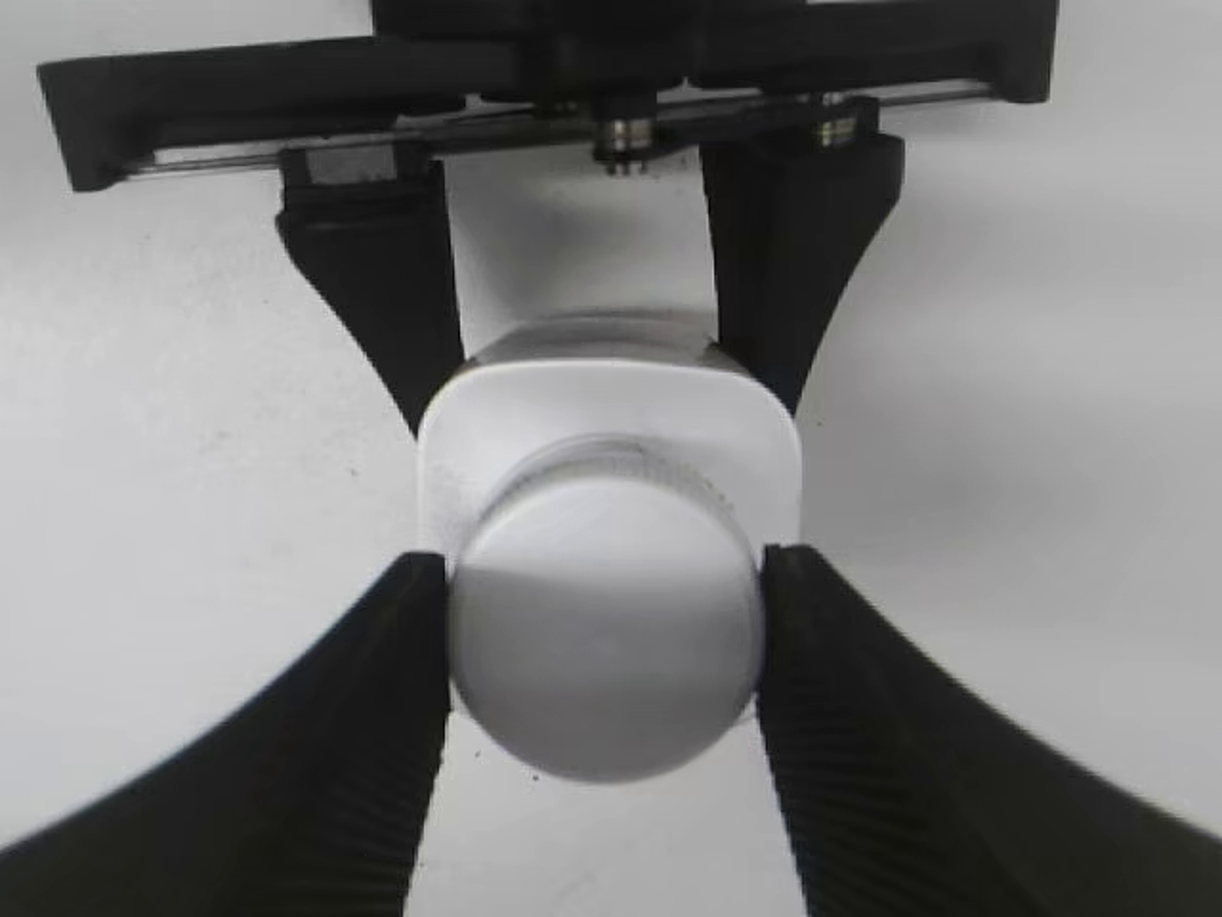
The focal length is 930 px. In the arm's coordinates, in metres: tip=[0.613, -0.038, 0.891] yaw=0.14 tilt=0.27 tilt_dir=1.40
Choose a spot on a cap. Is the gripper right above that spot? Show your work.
Cap: at (602, 574)
Where the gripper would land: (606, 620)
Error right in the picture ~ -0.002 m
Error up in the picture ~ 0.013 m
Picture right, in the arm's axes = (cos(yaw), sin(yaw)) = (cos(0.14), sin(0.14)) = (0.990, 0.140)
Picture up, in the arm's axes = (-sin(yaw), cos(yaw)) = (-0.140, 0.990)
Move = error right * picture right + error up * picture up = -0.002 * (0.990, 0.140) + 0.013 * (-0.140, 0.990) = (-0.004, 0.013) m
Target = tip + move = (0.613, -0.038) + (-0.004, 0.013) = (0.609, -0.025) m
Distance to move = sqrt((-0.004)**2 + 0.013**2) = 0.014 m
Lined up (within 0.02 m)? 0.014 < 0.02, so yes
